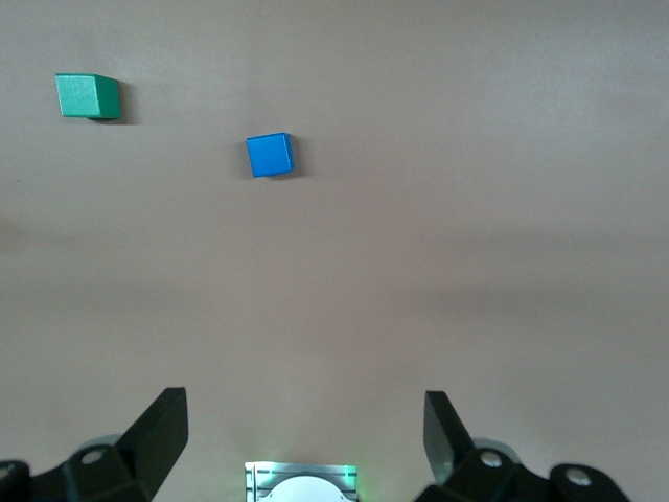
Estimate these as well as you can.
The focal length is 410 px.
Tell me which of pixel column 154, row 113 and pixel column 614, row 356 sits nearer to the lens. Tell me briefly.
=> Pixel column 154, row 113.
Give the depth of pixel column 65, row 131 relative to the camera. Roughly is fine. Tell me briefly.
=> Close to 55 cm.
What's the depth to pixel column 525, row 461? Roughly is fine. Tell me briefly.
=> Roughly 70 cm.
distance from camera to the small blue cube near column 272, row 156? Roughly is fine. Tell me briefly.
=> That's 51 cm.
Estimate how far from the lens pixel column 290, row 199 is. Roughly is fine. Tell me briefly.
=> Around 57 cm.
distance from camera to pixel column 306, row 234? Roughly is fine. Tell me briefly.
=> Somewhere near 59 cm.
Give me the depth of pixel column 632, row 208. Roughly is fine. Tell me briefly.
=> It's 58 cm away.
